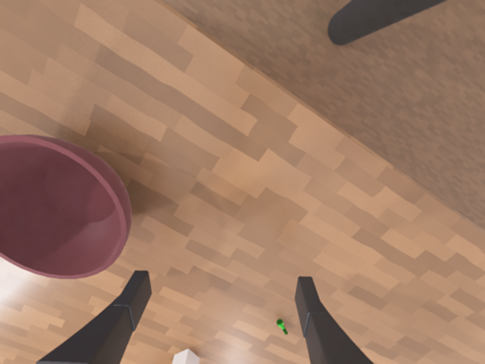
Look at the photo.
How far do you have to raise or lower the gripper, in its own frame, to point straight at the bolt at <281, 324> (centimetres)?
down: 7.0
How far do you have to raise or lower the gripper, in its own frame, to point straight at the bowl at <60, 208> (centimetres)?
up: 4.2
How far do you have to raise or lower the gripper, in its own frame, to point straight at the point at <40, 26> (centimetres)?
up: 14.9
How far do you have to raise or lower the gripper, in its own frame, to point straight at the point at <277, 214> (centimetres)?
up: 3.6
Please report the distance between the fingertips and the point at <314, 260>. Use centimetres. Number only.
7.4
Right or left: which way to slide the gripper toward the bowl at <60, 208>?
left
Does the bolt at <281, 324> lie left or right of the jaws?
right
